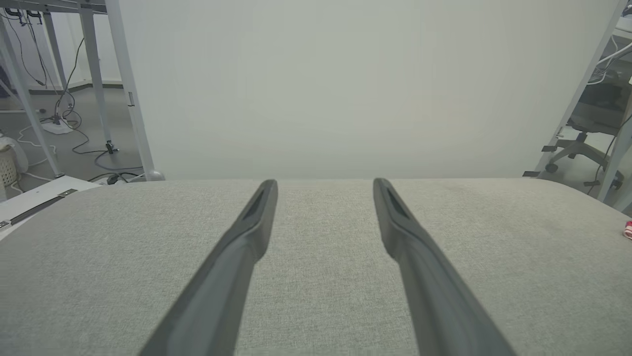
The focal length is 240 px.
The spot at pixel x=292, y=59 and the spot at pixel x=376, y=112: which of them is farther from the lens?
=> The spot at pixel x=376, y=112 is more distant.
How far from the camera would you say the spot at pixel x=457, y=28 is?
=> Estimated at 51.5cm.
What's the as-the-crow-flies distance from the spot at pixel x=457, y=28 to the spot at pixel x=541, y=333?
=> My estimate is 56.1cm.
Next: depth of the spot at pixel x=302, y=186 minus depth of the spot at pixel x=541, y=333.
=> My estimate is 18.1cm.
